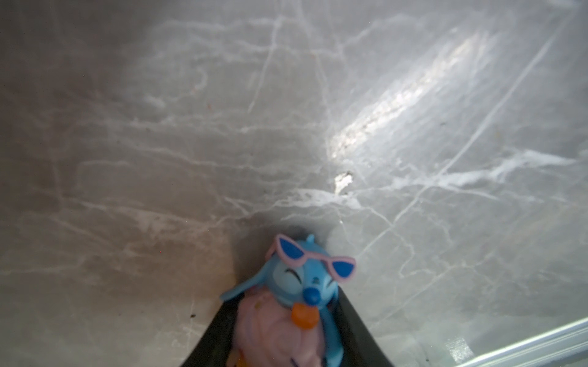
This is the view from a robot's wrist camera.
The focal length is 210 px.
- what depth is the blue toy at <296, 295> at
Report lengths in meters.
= 0.067
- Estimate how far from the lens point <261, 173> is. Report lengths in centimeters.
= 6.9
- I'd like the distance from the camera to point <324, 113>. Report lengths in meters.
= 0.061
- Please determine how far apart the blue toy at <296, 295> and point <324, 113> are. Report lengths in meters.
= 0.055
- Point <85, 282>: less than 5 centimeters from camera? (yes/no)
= No.
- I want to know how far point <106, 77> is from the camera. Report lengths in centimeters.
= 5.3
